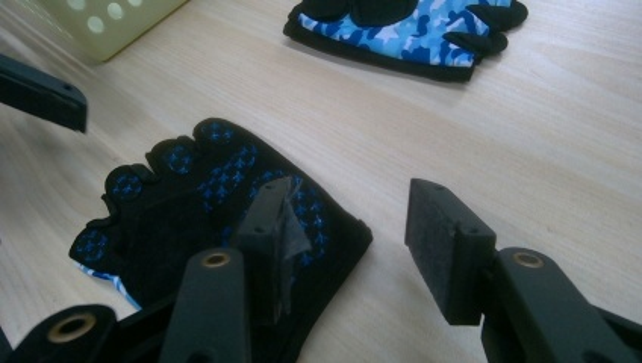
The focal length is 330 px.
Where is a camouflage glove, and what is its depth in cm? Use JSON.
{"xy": [409, 31], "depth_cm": 17.1}
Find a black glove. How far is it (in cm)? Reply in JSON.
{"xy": [188, 204], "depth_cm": 13.5}
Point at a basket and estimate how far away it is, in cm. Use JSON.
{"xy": [106, 23], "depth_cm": 20.7}
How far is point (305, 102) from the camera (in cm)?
17.4
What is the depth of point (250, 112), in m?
0.176
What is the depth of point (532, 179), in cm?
13.2
